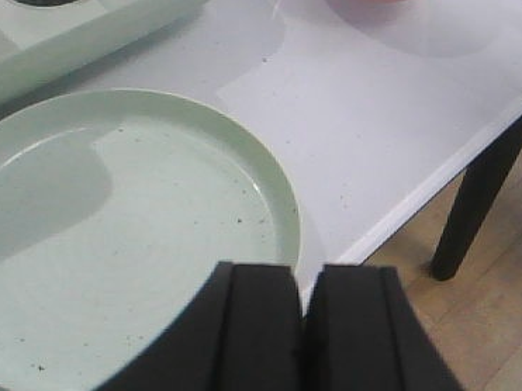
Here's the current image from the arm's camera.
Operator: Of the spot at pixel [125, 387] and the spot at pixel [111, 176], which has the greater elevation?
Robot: the spot at pixel [125, 387]
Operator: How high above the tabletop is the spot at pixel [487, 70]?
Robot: 0.000 m
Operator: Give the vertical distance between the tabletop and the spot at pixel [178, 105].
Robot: 0.018 m
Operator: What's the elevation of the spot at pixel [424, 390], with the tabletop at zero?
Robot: 0.248 m
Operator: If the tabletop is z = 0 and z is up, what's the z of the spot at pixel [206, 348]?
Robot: 0.242 m
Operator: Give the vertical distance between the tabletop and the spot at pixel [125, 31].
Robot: 0.038 m
